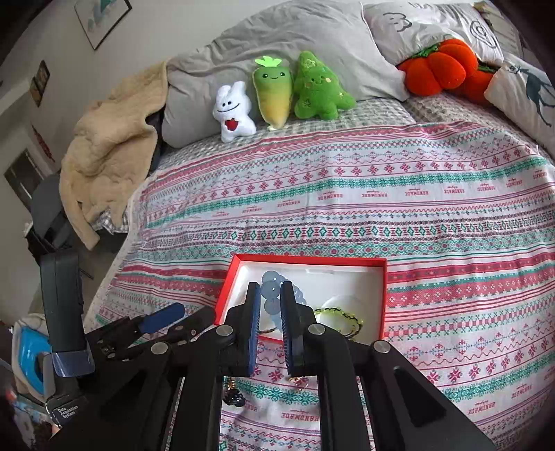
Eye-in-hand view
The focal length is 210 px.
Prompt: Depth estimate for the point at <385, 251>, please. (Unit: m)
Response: 0.237

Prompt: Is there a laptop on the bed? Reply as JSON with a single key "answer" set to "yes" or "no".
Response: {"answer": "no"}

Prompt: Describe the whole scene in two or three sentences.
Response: A black robotic gripper reaches over a bed with a striped, patterned cover, where a white box with a red rim holds beaded jewellery. Plush toys and pillows are lined up at the far end of the bed. To the left, a beige fluffy cover is draped over a chair.

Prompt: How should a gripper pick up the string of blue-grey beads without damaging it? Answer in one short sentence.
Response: Grip it gently and lift slowly so the string doesn't snag or snap.

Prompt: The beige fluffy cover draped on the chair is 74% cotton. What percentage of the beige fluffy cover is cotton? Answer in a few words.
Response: 74% cotton

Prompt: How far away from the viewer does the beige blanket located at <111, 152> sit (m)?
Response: 0.739

